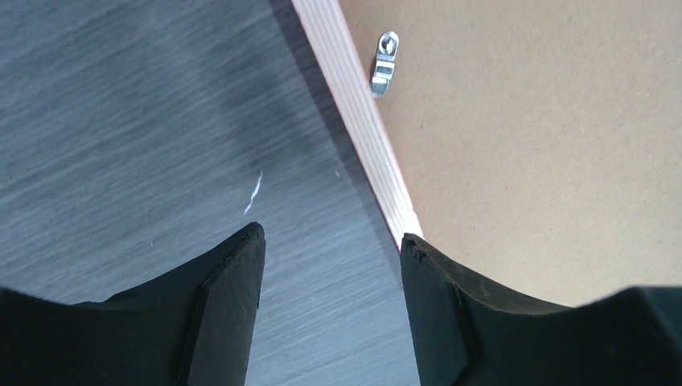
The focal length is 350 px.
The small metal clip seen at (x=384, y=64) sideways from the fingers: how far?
2.1 cm right or so.

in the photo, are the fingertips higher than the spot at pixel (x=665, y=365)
Yep.

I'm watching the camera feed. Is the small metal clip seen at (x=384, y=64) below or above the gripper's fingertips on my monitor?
In the image, the small metal clip seen at (x=384, y=64) is above the gripper's fingertips.

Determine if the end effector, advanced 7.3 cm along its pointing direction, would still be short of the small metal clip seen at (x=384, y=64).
nope

